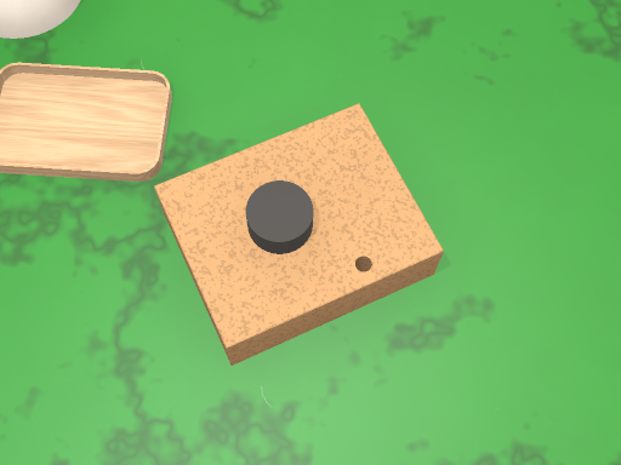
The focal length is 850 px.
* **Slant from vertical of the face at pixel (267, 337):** 0 degrees
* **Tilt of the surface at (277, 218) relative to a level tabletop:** 0 degrees
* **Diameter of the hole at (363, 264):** 0.8 cm
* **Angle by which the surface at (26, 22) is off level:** 81 degrees
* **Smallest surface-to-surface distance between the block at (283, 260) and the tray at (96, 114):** 2.2 cm
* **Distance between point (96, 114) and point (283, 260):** 15.2 cm
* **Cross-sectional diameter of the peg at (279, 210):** 3.3 cm
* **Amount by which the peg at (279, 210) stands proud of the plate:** 1.6 cm
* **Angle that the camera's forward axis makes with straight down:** 23 degrees
